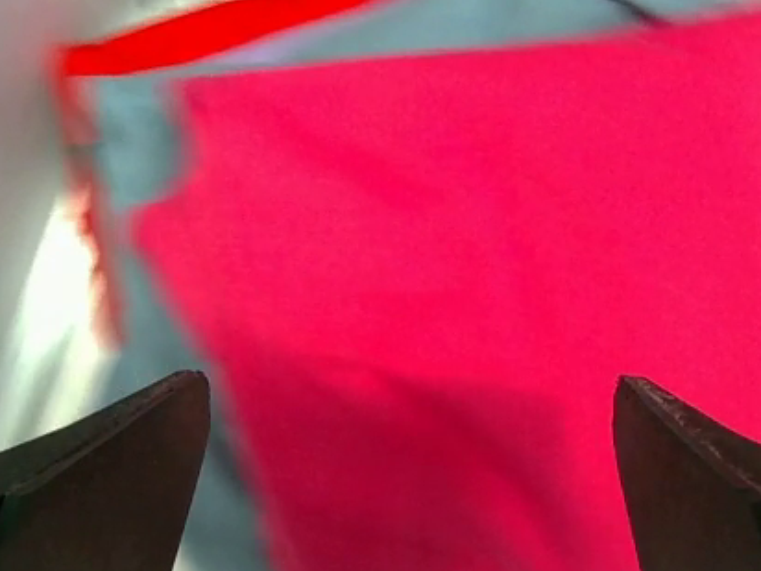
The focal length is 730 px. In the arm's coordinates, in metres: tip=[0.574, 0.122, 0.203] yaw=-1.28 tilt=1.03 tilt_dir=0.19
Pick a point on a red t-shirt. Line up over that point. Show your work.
Red t-shirt: pixel (224, 21)
Spot straight below the gripper: (382, 396)
Error right in the image: about -0.063 m
Error up in the image: about 0.163 m
Image right, in the arm's axes = (cos(yaw), sin(yaw)) = (cos(-1.28), sin(-1.28)) = (0.287, -0.958)
Image up, in the arm's axes = (-sin(yaw), cos(yaw)) = (0.958, 0.287)
Move = error right * image right + error up * image up = -0.063 * (0.287, -0.958) + 0.163 * (0.958, 0.287) = (0.138, 0.107) m
New position = tip + move = (0.574, 0.122) + (0.138, 0.107) = (0.712, 0.229) m
Length of the move = sqrt(0.138^2 + 0.107^2) = 0.175 m
Lined up before moving (within 0.02 m)? 0.175 >= 0.02, so no
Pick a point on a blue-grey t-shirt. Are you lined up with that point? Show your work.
Blue-grey t-shirt: pixel (466, 12)
Spot straight below the gripper: (382, 396)
Error right in the image: about 0.028 m
Error up in the image: about 0.127 m
Image right, in the arm's axes = (cos(yaw), sin(yaw)) = (cos(-1.28), sin(-1.28)) = (0.287, -0.958)
Image up, in the arm's axes = (-sin(yaw), cos(yaw)) = (0.958, 0.287)
Move = error right * image right + error up * image up = 0.028 * (0.287, -0.958) + 0.127 * (0.958, 0.287) = (0.130, 0.010) m
New position = tip + move = (0.574, 0.122) + (0.130, 0.010) = (0.704, 0.132) m
Length of the move = sqrt(0.130^2 + 0.010^2) = 0.130 m
Lined up (within 0.02 m)? 0.130 >= 0.02, so no
